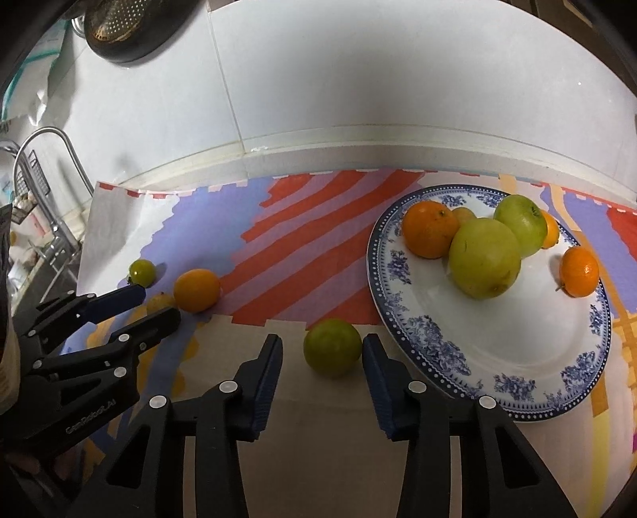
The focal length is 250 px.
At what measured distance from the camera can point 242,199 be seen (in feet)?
0.87

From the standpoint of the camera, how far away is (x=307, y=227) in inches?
8.40

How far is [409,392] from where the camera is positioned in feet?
0.23

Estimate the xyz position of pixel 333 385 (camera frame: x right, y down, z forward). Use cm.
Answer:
(0.6, 5.8, 12.1)

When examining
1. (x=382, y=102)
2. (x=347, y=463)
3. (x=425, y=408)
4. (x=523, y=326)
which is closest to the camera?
(x=425, y=408)

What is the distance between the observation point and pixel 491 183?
0.701 feet

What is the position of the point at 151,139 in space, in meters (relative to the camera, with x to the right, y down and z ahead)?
(-0.250, -0.198, 0.255)

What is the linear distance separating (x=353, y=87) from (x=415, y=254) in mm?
186

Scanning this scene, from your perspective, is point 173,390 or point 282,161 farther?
point 282,161

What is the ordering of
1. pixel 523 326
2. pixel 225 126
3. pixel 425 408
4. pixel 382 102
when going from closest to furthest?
1. pixel 425 408
2. pixel 523 326
3. pixel 382 102
4. pixel 225 126

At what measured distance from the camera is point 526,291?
0.13m

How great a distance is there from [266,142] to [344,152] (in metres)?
0.10

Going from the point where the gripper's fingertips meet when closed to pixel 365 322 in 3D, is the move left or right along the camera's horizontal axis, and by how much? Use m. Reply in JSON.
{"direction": "right", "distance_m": 0.025}

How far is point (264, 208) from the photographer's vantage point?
0.25m

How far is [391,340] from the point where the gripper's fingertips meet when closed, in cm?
3.8

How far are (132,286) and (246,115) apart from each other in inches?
8.69

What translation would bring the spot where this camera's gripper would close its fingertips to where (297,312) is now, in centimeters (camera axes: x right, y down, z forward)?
(-1.7, -1.2, 2.6)

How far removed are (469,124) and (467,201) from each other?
101 mm

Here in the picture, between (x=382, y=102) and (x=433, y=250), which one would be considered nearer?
(x=433, y=250)

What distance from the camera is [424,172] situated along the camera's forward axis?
237 millimetres

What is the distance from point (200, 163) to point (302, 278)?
0.785 ft

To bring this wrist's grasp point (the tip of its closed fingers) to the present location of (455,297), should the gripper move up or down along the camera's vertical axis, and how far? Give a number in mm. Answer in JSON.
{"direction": "up", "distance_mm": 22}

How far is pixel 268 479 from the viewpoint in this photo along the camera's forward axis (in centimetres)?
8.8

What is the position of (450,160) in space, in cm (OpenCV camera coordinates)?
(14.3, -12.6, 22.4)

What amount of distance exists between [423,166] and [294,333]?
0.22 m

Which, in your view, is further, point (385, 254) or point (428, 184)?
point (428, 184)

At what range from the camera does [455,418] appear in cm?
6.1
